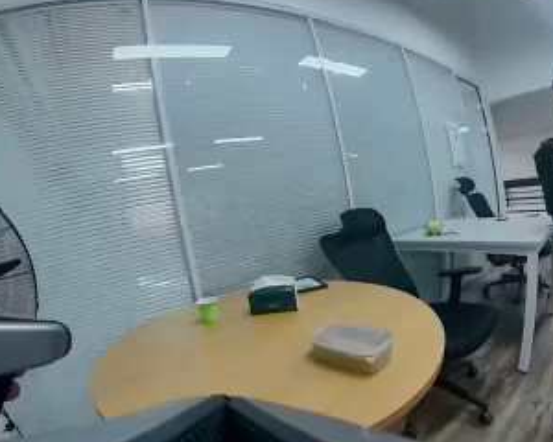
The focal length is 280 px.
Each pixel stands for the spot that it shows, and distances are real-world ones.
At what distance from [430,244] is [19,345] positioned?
1.96 meters

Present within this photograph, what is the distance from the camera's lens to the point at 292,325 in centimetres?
77.2

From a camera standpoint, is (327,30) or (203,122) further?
(327,30)

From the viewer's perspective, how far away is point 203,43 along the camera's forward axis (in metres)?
1.40

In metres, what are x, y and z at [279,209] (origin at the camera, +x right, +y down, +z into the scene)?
(0.016, -0.067, 1.546)

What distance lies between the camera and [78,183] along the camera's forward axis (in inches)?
40.25

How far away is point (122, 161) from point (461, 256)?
302.1cm

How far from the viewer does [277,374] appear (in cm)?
52.0

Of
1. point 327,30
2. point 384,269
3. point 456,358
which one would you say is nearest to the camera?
point 456,358

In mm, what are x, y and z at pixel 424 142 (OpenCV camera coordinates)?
(1340, -722, 2438)

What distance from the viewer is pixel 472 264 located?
2.78 m

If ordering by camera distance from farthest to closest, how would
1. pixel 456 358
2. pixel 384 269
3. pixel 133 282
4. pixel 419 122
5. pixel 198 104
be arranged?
pixel 419 122, pixel 384 269, pixel 198 104, pixel 133 282, pixel 456 358

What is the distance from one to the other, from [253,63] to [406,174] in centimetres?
144.3

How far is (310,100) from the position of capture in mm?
1745

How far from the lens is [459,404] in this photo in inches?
44.83

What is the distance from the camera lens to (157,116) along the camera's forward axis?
1238 millimetres

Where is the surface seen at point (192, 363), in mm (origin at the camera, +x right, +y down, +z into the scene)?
(-200, 350, 601)

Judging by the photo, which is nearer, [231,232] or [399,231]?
[231,232]

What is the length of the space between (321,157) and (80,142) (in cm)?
132.8

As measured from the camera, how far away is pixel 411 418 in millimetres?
1109

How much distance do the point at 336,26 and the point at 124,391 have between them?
2530mm

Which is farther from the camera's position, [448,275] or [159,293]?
[448,275]

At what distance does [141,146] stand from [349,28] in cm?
189.4
